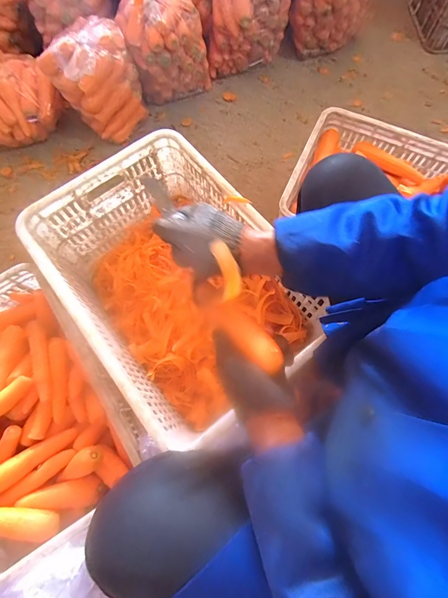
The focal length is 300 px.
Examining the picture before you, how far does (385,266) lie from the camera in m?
0.33

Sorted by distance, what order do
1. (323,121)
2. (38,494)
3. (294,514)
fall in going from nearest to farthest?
1. (294,514)
2. (38,494)
3. (323,121)

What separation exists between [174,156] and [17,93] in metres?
0.65

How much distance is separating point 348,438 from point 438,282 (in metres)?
0.17

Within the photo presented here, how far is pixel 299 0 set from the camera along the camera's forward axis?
1.03m

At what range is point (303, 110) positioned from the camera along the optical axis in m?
1.11

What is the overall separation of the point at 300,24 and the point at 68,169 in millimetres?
974

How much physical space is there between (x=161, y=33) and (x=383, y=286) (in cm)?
103.2

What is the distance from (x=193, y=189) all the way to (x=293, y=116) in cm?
57.9

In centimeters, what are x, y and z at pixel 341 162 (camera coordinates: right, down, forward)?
(17.9, -20.6, 46.1)

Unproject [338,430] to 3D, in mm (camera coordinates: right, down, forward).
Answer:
(116, 133, 309)

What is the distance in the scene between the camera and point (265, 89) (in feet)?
3.76

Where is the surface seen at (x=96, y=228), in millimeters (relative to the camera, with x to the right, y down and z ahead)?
(-339, -185, 806)

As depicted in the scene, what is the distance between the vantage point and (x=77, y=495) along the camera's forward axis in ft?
1.97

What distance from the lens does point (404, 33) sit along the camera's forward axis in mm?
1179

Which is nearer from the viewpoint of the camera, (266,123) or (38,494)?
(38,494)

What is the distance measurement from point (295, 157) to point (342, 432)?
0.98 m

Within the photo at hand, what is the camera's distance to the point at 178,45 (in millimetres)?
946

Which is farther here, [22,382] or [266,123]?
[266,123]

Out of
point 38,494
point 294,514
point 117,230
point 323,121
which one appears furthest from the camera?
point 117,230

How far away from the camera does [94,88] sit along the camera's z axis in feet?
2.96

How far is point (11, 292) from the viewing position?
27.32 inches
